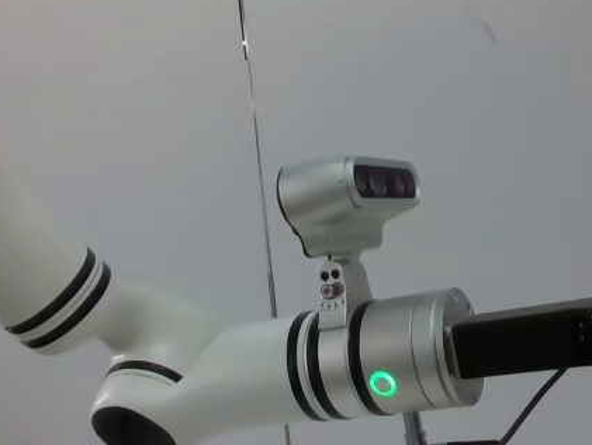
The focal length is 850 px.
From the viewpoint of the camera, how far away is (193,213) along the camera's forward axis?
81.1cm

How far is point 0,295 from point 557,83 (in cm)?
60.7

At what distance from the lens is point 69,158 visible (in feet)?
2.621

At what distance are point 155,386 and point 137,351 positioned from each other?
0.080ft

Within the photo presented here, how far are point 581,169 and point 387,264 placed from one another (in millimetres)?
222

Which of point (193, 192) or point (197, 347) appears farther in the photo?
point (193, 192)

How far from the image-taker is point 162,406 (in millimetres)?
478

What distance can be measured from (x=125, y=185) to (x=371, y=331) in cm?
42.9

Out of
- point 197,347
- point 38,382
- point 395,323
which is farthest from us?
point 38,382

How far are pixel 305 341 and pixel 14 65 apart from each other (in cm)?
47.4

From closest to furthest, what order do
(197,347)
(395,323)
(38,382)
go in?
(395,323) < (197,347) < (38,382)

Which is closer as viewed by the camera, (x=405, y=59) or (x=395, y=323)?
(x=395, y=323)

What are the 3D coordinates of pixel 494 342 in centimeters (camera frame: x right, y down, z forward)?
(9.5, 5.8, 40.3)

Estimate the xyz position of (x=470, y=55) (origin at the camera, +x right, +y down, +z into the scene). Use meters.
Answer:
(0.172, -0.164, 0.846)

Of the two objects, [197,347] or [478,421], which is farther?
[478,421]

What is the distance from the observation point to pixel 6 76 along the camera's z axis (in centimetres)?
79.3

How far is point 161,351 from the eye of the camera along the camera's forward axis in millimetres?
487

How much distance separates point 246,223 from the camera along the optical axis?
32.14 inches

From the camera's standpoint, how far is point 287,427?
0.818m

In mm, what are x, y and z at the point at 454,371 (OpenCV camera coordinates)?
(78, 73, 412)

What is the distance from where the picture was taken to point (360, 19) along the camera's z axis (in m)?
0.834

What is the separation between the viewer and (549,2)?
85.8 centimetres

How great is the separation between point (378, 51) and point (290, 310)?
266 millimetres
